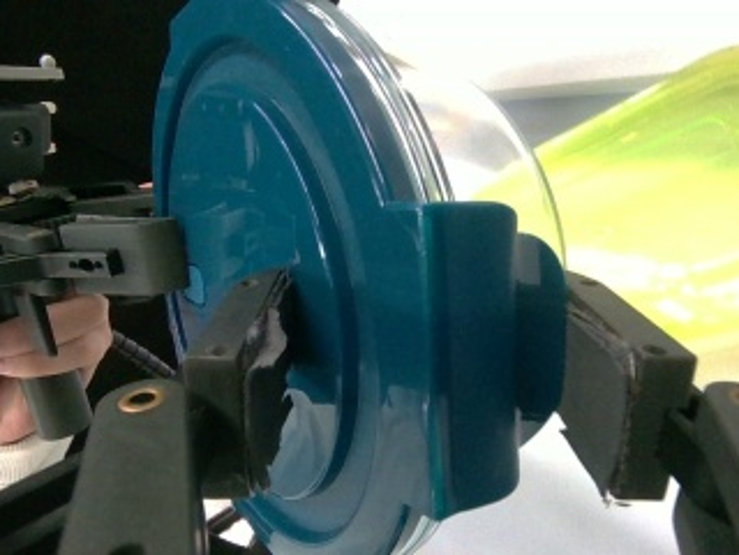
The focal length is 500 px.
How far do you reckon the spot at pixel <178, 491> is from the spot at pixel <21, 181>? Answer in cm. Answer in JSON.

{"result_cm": 21.5}

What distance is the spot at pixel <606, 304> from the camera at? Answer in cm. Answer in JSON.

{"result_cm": 8.1}

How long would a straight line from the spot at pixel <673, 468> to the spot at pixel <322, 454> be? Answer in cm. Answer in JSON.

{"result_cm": 6.0}

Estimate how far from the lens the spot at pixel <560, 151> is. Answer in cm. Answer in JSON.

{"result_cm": 23.5}

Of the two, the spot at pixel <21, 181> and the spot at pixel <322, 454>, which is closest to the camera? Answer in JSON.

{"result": "spot at pixel <322, 454>"}

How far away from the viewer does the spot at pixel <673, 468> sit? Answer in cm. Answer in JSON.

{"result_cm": 6.8}

